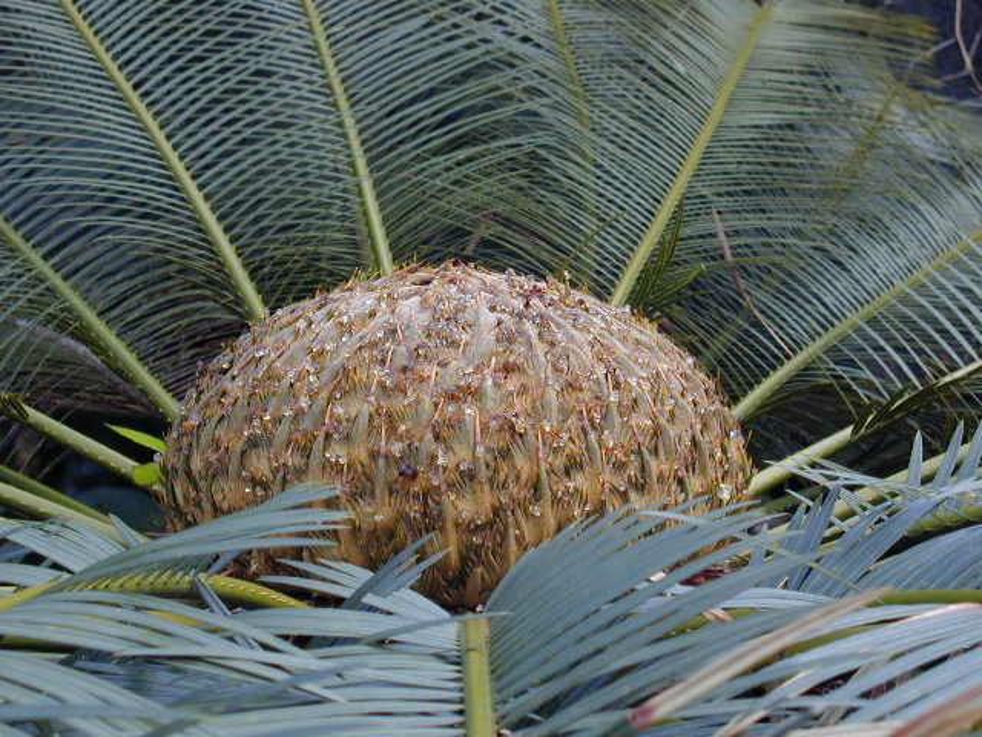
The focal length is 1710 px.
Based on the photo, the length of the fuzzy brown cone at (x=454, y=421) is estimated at 0.35 meters.
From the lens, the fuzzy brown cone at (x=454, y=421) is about 1.05 meters away.
